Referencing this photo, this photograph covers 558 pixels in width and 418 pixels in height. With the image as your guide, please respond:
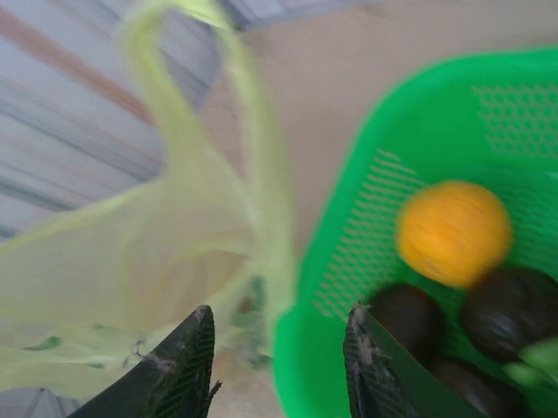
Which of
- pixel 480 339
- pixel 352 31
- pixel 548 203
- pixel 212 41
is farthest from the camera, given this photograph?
pixel 212 41

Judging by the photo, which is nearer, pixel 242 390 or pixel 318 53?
pixel 242 390

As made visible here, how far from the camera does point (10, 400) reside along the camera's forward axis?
25.43 inches

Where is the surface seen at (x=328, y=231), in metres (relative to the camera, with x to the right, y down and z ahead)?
(0.036, 0.017, 0.257)

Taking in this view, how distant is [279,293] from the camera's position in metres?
0.24

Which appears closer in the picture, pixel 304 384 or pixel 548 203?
pixel 304 384

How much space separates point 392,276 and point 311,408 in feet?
0.40

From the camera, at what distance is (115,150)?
666 mm

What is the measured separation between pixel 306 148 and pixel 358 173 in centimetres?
19.3

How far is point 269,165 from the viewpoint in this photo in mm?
181

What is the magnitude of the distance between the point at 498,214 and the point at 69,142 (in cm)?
64.8

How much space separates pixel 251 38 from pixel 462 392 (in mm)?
644

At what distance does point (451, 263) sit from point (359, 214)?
2.79 inches

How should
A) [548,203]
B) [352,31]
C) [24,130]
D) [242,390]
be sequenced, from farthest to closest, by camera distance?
[24,130] > [352,31] > [242,390] > [548,203]

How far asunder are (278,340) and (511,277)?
15.3 cm

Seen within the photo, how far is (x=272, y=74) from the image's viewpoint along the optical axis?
56.3 cm

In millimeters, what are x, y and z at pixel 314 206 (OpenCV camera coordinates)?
(40, -3, 402)

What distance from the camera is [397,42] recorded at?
0.41m

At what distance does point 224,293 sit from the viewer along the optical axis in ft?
0.77

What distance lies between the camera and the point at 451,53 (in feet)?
1.19

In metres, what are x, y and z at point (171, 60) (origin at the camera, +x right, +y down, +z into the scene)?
(-0.212, -0.293, 0.694)

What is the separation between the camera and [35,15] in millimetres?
544

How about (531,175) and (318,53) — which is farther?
(318,53)
